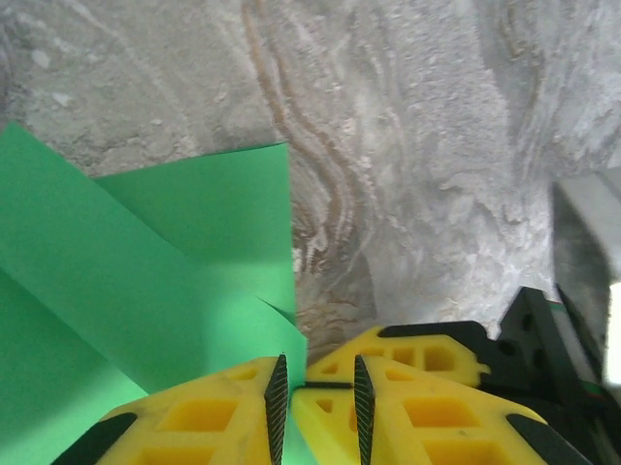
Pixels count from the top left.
Point [68, 353] is how far from the camera? Tell me briefly.
Answer: 80 millimeters from the camera.
Please tell me whether point [601, 20] or point [371, 273] is farther from the camera. Answer in a sentence.
Answer: That would be point [601, 20].
Along the camera's optical axis, how much farther is point [568, 99] than point [57, 156]? Answer in a sentence.
Answer: Depth difference is 180 millimeters.
In this image, which is closer: point [138, 328] or point [3, 182]? Answer in a sentence.
Answer: It looks like point [3, 182] is nearer.
Any idea how far point [3, 182] is from point [68, 353]? Answer in a sentence.
Answer: That's roughly 37 millimeters.
Not the pixel distance, the real one: how far is point [601, 20] from point [57, 156]? Tell me briefly.
Answer: Looks like 323 millimeters.
